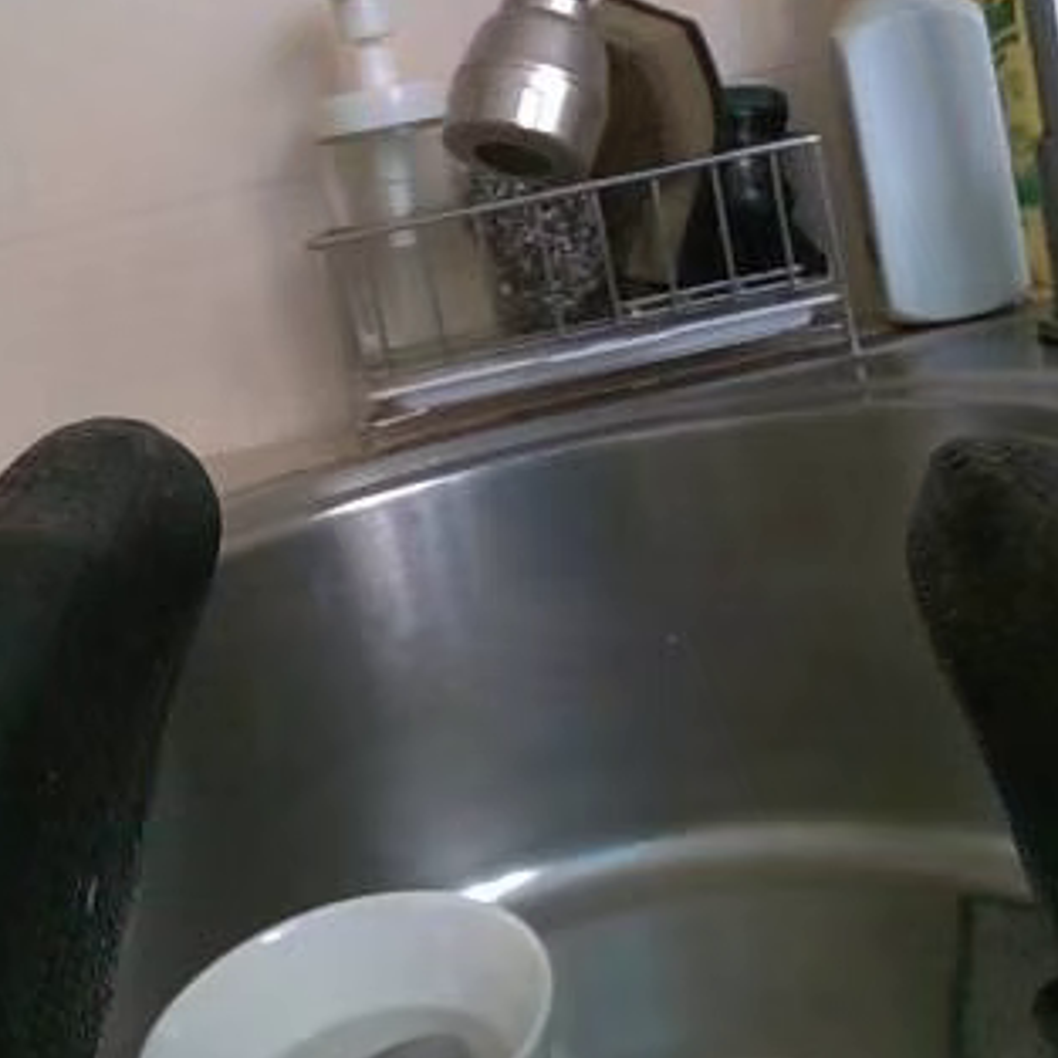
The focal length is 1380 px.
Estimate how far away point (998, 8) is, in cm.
54.0
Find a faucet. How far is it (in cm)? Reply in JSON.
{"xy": [525, 96], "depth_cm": 33.9}
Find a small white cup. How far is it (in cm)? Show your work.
Position in the image: (248, 1052)
Edge pixels: (160, 1019), (549, 1019)
Apparent size = 549 - 160 = 389 px
Physical size ~ 11.2 cm
Distance = focal length * physical size / apparent size = 1380 * 11.2 / 389 = 39.7 cm
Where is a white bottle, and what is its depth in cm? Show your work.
Position in the image: (910, 38)
Edge pixels: (851, 90), (990, 63)
Apparent size = sqrt((990 - 851)**2 + (90 - 63)**2) = 142 px
Physical size ~ 5.2 cm
Distance = focal length * physical size / apparent size = 1380 * 5.2 / 142 = 50.5 cm
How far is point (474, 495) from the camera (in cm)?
50.7
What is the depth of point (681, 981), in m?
0.453
